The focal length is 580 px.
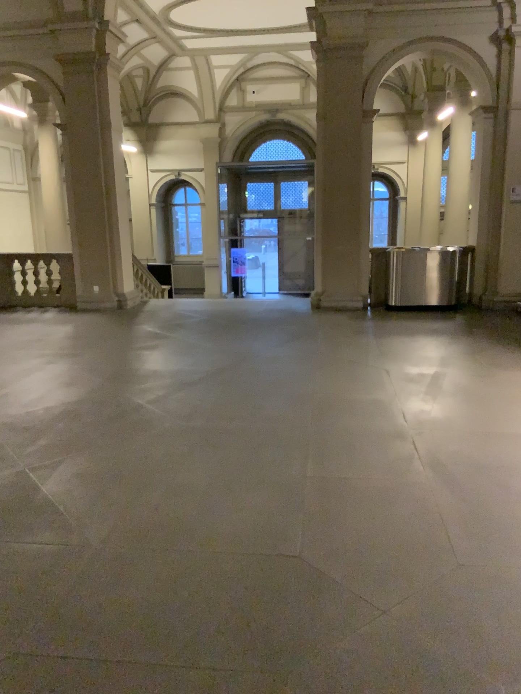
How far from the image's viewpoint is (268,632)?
7.31 ft

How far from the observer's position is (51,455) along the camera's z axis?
391 cm

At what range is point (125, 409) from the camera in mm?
4816

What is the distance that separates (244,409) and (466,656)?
2.91 meters

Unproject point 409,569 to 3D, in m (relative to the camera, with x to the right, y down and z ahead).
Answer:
(0.67, 1.03, 2.59)

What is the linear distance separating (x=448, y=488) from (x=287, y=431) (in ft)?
4.31

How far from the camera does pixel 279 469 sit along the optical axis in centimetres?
367

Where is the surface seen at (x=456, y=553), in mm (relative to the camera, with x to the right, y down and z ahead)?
(917, 998, 2705)

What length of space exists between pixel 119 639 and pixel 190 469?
1525mm

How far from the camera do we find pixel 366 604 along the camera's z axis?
2.37 m

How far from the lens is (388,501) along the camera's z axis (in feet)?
10.5

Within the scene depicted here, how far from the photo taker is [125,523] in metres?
3.03

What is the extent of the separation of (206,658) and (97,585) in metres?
0.66

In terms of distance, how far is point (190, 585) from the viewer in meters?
2.51

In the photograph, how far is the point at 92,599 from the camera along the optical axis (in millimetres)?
2428

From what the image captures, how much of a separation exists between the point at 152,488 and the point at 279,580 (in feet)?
3.80

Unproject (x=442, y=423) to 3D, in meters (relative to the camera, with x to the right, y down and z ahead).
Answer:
(1.39, 0.63, 4.40)
